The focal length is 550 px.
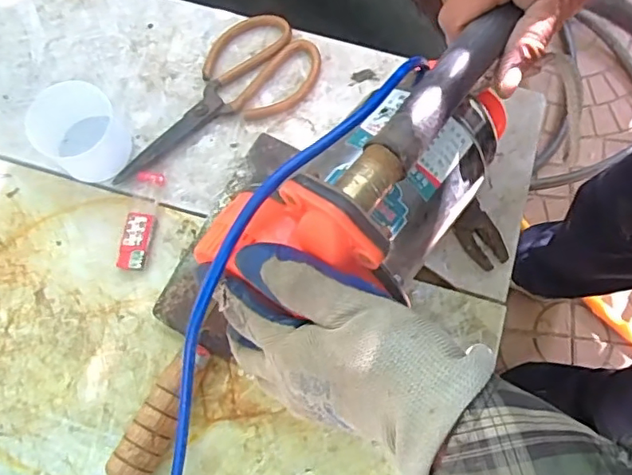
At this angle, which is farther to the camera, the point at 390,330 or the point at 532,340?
the point at 532,340

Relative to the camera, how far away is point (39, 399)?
1.372ft

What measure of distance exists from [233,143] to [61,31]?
0.194 metres

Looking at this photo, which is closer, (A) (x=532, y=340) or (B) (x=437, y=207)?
(B) (x=437, y=207)

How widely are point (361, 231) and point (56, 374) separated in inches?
11.41

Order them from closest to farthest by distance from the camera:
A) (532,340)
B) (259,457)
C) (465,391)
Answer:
1. (465,391)
2. (259,457)
3. (532,340)

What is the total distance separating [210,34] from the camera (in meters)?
0.504

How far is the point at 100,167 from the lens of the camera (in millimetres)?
466

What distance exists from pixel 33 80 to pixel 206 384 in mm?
310

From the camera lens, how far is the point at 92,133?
47.2 cm

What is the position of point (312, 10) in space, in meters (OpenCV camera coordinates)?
(-0.005, -0.374, 0.906)

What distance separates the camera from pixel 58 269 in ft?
1.458

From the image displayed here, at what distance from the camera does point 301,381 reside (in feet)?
0.896

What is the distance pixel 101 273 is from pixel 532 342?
0.979 metres

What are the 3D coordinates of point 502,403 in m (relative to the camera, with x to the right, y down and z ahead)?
(0.082, 0.073, 0.241)

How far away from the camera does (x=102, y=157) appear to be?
0.468 meters

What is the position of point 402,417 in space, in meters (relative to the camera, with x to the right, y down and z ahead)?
(0.039, 0.081, 0.247)

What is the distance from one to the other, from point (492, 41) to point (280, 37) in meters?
0.226

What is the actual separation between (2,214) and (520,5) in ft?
1.388

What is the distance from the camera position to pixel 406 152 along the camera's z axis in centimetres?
29.1

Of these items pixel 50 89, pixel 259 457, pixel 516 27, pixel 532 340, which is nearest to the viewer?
pixel 516 27

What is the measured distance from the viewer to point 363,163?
28.8 centimetres

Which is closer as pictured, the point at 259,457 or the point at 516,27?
the point at 516,27
